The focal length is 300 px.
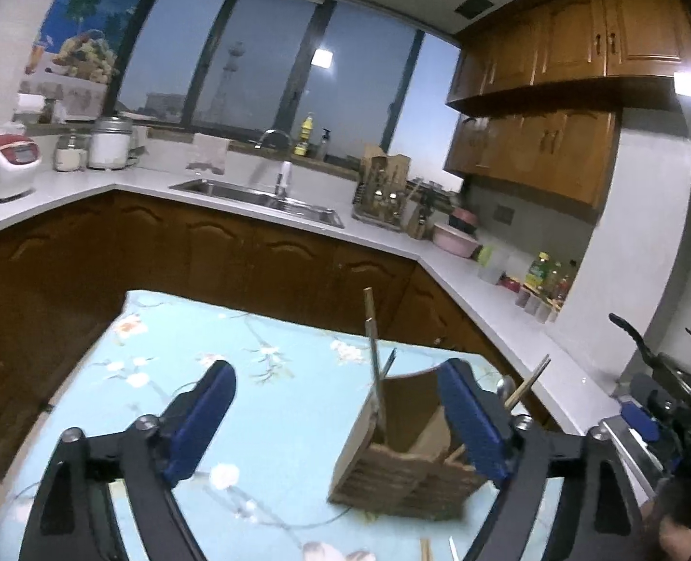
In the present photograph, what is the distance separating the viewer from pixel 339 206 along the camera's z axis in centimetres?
169.7

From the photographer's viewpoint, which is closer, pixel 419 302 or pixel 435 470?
pixel 435 470

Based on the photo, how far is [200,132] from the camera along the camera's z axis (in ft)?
5.071

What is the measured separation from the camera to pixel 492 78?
1.103 metres

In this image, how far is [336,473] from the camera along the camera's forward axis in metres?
0.272

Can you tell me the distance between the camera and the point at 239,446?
0.944 ft

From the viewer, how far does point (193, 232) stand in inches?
44.17

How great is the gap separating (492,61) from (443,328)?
4.544 feet

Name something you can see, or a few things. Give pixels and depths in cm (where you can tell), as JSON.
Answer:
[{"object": "sink", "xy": [263, 201]}, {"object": "flowered blue tablecloth", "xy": [263, 400], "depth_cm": 36.9}, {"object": "brown wooden utensil holder", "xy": [400, 451]}, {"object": "white counter", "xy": [387, 239], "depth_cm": 137.3}]

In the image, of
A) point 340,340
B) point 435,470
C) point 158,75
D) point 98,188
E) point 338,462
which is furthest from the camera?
point 158,75

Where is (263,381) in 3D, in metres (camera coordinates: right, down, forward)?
(-0.117, 0.146, 0.400)

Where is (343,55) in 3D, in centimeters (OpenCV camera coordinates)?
(0.4, -144.4, 151.8)

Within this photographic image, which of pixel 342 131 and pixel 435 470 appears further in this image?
pixel 342 131

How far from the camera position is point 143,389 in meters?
0.297

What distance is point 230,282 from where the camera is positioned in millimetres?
1232

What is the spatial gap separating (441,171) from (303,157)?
931 millimetres

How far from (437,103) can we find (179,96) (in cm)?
170.3

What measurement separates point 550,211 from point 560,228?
0.125 metres
